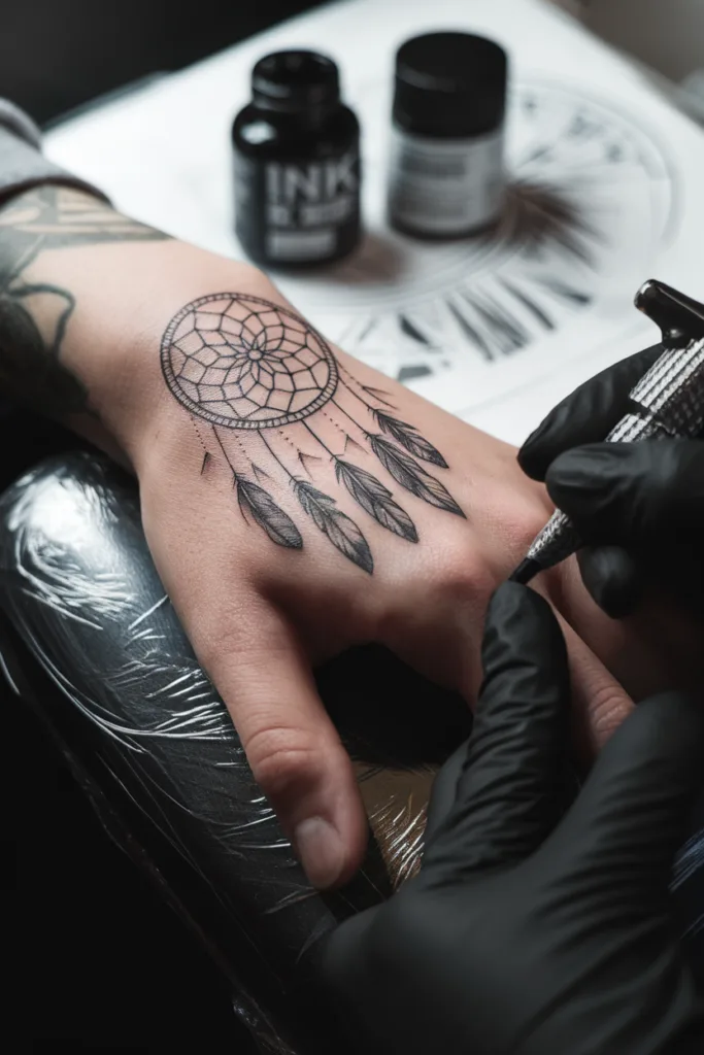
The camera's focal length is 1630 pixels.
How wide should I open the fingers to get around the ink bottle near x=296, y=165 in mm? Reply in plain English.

The width of the ink bottle near x=296, y=165 is 47 mm.

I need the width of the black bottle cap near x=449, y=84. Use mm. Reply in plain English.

To grasp the black bottle cap near x=449, y=84, the gripper must open about 43 mm.

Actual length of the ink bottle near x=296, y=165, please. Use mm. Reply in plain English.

At full length, the ink bottle near x=296, y=165 measures close to 82 mm.

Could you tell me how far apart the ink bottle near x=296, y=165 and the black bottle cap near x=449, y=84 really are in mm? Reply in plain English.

The estimated distance from the black bottle cap near x=449, y=84 to the ink bottle near x=296, y=165 is 66 mm.

